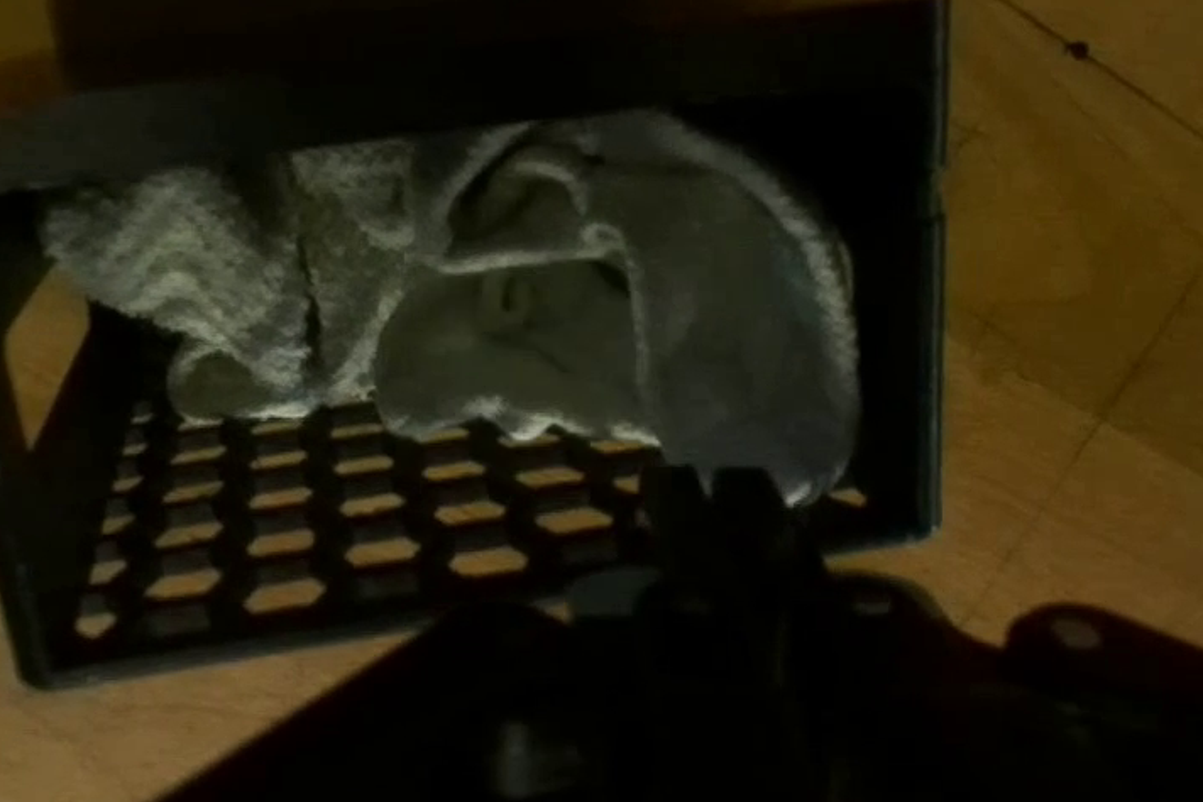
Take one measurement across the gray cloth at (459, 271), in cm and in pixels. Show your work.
Real size ≈ 12.4 cm
Edges: (44, 213), (857, 327)
Apparent size = √((857 − 44)² + (327 − 213)²) = 821 px
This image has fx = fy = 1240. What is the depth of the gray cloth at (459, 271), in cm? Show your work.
Distance from the camera = focal length × real size / apparent size = 1240 × 12.4 / 821 = 18.7 cm
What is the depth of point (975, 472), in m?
0.341
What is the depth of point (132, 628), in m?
0.168
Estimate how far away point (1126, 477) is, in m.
0.350
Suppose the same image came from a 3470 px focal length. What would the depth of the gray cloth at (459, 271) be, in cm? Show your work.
Distance from the camera = focal length × real size / apparent size = 3470 × 12.4 / 821 = 52.4 cm
